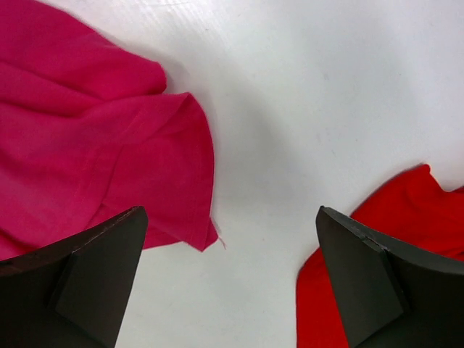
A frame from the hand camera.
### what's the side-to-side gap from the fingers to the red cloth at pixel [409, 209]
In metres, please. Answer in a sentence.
The lateral offset of the red cloth at pixel [409, 209] from the gripper fingertips is 0.18 metres right.

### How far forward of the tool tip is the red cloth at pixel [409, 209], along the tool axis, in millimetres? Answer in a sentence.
The along-axis distance from the fingertips to the red cloth at pixel [409, 209] works out to 75 millimetres.

